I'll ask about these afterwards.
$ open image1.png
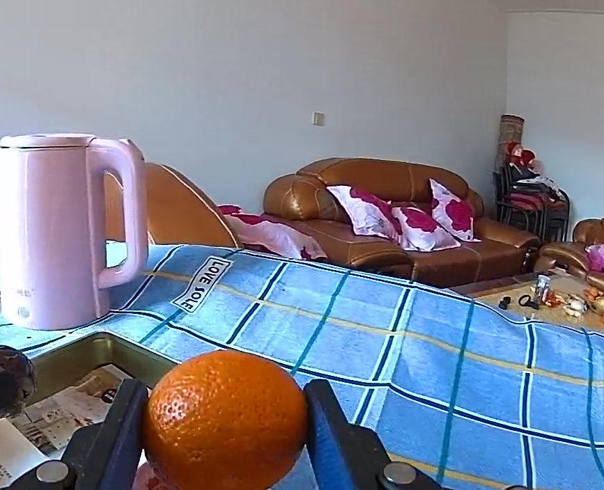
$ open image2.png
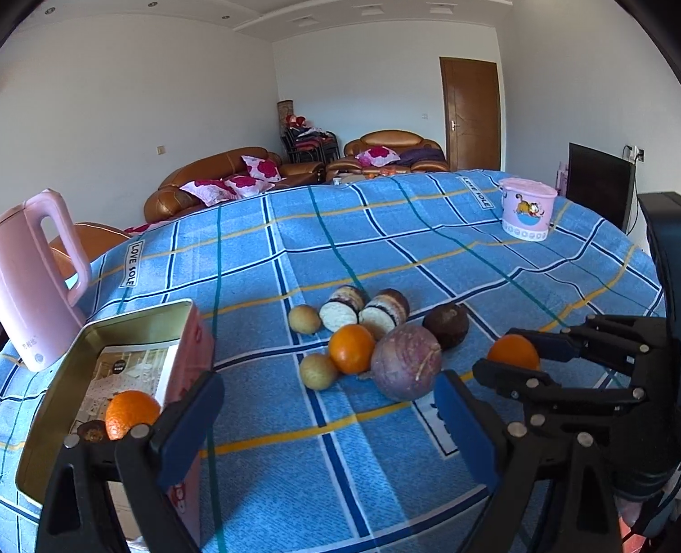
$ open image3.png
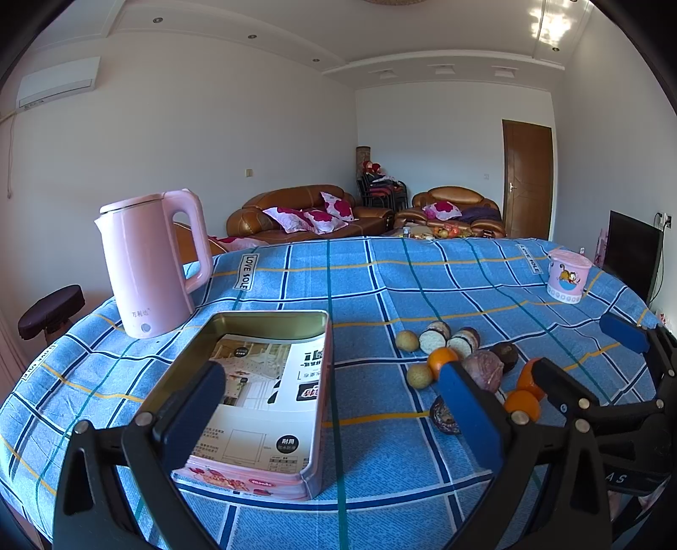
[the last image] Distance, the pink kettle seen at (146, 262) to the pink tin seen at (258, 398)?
0.3 m.
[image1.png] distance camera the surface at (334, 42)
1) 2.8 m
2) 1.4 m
1)
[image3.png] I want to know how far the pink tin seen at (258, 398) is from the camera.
0.2 m.
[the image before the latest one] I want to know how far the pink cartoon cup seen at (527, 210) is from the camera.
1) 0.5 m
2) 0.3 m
2)
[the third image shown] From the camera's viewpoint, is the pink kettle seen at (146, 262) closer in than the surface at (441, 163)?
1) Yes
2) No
1)
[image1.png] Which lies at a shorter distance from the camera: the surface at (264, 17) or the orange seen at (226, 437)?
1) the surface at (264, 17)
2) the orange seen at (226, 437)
2)
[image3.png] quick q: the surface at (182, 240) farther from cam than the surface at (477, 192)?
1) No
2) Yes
1)
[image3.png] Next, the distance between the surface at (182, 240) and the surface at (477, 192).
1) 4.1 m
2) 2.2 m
1)
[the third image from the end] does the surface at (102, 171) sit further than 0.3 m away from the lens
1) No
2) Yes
2)
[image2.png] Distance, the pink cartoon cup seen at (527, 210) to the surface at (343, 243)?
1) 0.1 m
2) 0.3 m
2)
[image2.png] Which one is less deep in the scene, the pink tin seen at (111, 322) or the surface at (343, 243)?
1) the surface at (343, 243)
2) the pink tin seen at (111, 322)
2)
